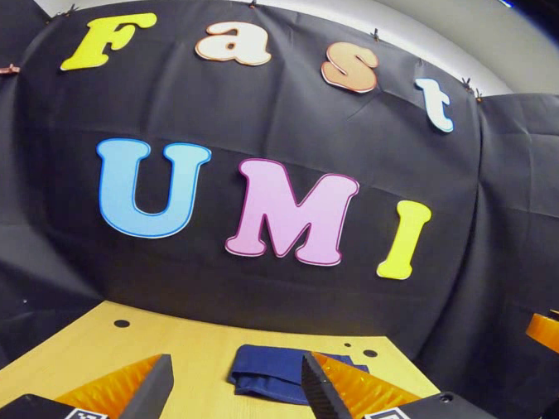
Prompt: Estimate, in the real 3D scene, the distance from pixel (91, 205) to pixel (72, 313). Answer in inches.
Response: roughly 16.5 inches

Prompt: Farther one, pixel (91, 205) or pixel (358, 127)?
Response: pixel (358, 127)

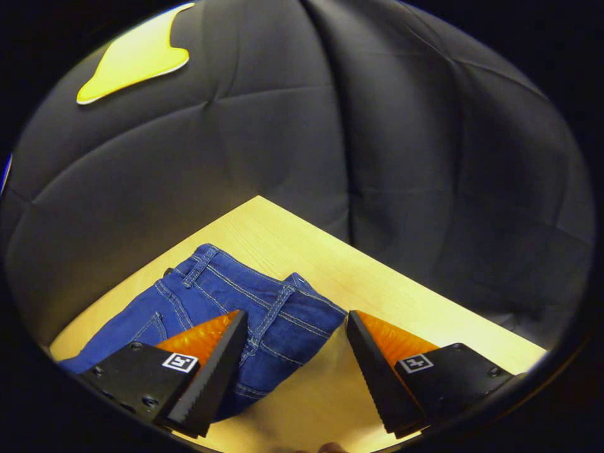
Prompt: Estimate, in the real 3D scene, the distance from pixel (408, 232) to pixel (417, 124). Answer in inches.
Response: roughly 11.5 inches

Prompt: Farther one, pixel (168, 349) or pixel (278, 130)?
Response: pixel (278, 130)

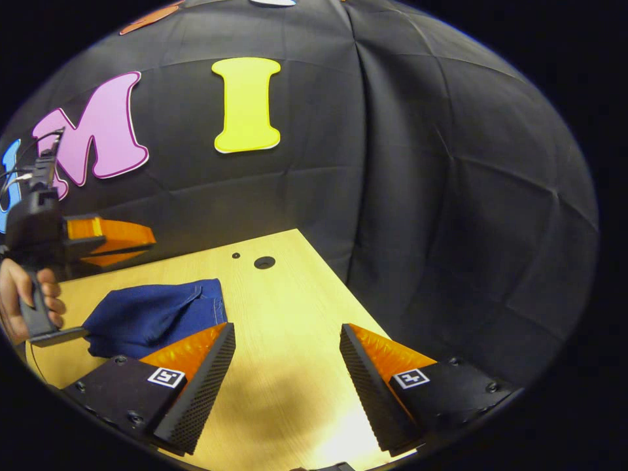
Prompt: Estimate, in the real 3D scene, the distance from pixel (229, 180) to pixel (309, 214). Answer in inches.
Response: roughly 10.5 inches

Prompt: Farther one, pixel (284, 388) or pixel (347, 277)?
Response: pixel (347, 277)

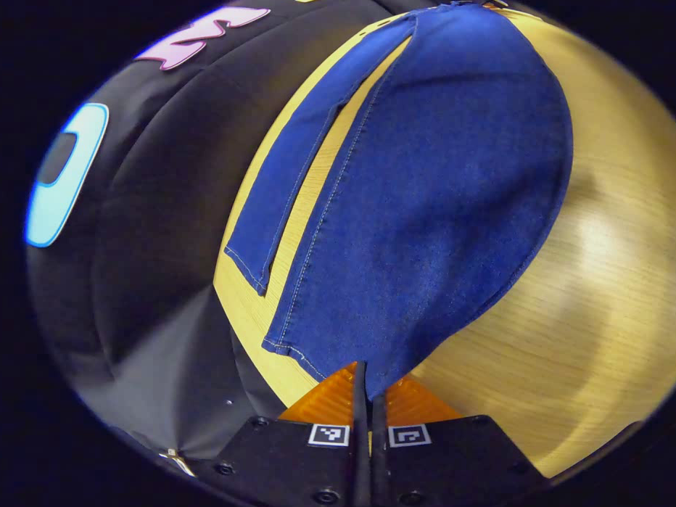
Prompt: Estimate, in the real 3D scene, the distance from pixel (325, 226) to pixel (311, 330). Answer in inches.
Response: roughly 3.9 inches

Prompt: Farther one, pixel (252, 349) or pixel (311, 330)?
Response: pixel (252, 349)

